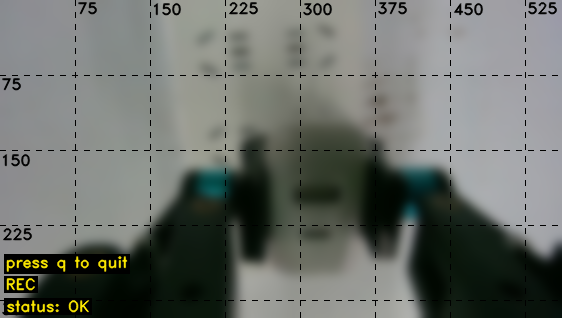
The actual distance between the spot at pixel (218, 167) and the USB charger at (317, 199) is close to 6 cm.
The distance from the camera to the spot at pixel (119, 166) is 16 cm.
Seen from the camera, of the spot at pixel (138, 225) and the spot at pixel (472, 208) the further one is the spot at pixel (138, 225).
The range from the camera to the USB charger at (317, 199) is 9 cm.
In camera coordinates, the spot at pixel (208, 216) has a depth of 7 cm.
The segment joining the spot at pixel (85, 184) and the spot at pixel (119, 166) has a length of 2 cm.
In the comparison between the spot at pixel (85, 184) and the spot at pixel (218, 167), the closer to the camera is the spot at pixel (218, 167).
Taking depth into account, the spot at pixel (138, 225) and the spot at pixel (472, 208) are 17 cm apart.
